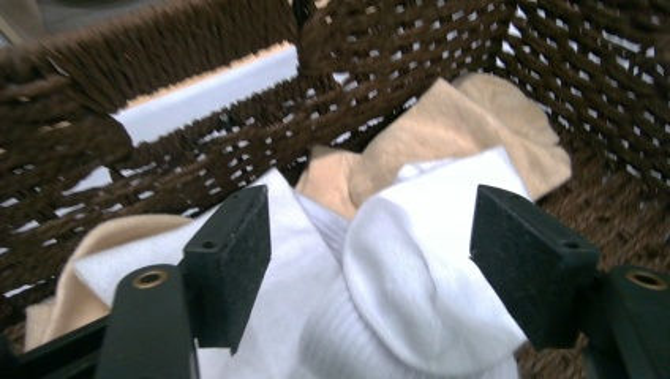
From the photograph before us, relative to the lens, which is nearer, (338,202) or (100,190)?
(100,190)

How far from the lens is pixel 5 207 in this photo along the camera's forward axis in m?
0.123

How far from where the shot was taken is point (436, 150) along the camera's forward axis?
186 mm

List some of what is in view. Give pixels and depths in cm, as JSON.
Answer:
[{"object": "beige sock", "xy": [441, 125], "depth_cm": 19.4}]

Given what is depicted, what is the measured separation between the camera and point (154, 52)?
11.5 centimetres

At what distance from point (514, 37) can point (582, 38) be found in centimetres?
4.0

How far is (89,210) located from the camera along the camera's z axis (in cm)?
13.9

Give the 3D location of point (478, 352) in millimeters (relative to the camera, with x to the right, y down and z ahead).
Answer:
(43, 50, 103)

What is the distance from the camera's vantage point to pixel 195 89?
0.436 ft

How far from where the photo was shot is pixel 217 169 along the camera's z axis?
160 mm

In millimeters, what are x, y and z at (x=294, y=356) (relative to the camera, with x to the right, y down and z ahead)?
(-15, 62, 127)

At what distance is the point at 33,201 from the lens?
127mm

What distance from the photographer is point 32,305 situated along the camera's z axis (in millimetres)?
148

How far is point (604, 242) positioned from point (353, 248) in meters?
0.140

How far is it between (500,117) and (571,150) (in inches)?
1.93

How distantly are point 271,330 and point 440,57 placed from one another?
168 millimetres

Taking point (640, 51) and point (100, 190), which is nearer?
point (100, 190)

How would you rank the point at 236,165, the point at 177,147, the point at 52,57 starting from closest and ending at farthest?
the point at 52,57 → the point at 177,147 → the point at 236,165
